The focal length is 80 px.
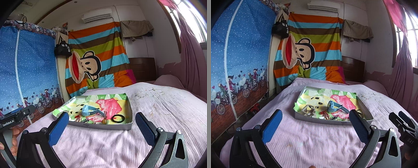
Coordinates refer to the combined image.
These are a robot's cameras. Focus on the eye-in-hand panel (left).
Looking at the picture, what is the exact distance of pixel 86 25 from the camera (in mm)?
1550

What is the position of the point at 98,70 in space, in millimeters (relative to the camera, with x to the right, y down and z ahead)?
(-76, -384, 1518)

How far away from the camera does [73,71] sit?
1421 millimetres

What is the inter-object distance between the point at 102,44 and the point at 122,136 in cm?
171.4

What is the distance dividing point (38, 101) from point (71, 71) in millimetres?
873

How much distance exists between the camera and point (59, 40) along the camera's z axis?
115.3 centimetres

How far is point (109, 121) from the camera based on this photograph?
30.5 cm

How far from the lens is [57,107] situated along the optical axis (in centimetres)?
110.6

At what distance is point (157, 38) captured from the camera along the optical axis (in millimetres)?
1094

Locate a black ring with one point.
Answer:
(117, 118)

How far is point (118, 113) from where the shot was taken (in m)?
0.352

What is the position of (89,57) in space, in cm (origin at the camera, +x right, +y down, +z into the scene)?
(-26.1, -67.3, 154.4)

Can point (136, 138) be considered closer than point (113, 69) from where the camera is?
Yes

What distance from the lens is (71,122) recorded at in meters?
0.278

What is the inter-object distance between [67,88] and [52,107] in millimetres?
541

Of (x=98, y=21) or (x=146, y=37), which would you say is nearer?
(x=146, y=37)

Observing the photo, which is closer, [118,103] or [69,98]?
[118,103]

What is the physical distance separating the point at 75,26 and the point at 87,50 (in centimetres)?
103.1
